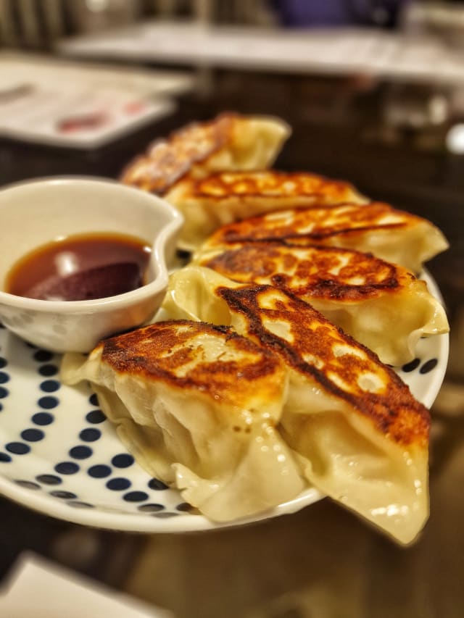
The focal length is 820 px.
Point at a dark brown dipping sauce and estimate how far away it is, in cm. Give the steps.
Pixel: (80, 267)
Endpoints: (6, 280), (148, 257)
Size in the image = √((148 - 6)² + (280 - 257)²) = 144 px
Real size ≈ 4.7 cm
Depth = focal length × real size / size in the image = 820 × 4.7 / 144 = 26.8 cm
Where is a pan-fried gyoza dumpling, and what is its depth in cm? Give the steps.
Pixel: (328, 399)
Endpoints: (199, 266), (425, 519)
Size in the image = √((425 - 199)² + (519 - 266)²) = 339 px
Real size ≈ 8.8 cm
Depth = focal length × real size / size in the image = 820 × 8.8 / 339 = 21.3 cm
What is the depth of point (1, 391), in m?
0.230
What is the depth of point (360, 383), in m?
0.212
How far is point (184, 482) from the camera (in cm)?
20.4
